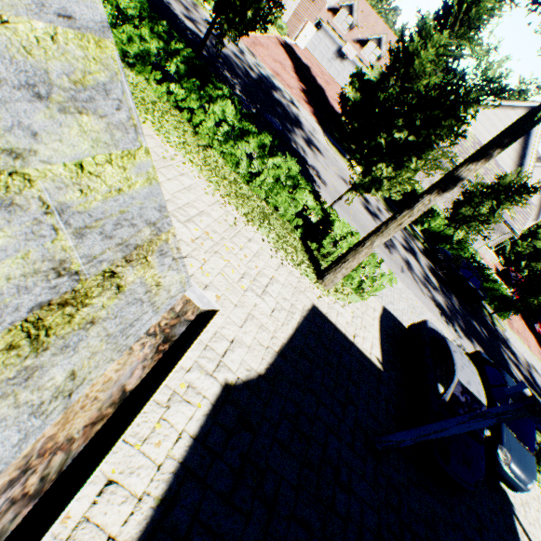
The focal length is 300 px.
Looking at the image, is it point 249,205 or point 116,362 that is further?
point 249,205

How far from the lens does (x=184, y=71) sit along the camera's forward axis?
903 centimetres

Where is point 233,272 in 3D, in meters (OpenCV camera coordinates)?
(-0.89, 0.05, 7.08)

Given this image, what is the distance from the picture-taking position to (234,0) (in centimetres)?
1013

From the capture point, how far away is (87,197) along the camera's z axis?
88 cm

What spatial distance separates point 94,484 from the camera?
3.36 m

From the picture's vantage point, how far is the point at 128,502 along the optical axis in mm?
3466

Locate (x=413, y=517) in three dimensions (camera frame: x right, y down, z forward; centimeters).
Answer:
(307, 529, 640)

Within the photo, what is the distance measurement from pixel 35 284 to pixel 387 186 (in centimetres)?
1203

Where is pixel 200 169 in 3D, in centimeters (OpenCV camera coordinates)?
(-204, -292, 867)

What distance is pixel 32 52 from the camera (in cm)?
74

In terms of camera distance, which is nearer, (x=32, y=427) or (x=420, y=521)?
(x=32, y=427)

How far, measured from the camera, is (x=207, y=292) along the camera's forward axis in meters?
6.17

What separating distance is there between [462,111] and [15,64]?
12.3 m

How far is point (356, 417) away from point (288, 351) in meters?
2.29

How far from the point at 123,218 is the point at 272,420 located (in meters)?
5.35

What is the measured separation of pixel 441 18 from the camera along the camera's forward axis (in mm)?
20461

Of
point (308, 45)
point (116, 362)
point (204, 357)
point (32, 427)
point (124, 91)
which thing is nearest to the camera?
point (32, 427)

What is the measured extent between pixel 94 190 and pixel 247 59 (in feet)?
79.6

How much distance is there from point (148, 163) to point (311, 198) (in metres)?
9.13

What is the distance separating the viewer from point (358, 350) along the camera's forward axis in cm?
872

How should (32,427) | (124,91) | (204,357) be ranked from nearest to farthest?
(32,427), (124,91), (204,357)

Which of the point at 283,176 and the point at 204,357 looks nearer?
the point at 204,357
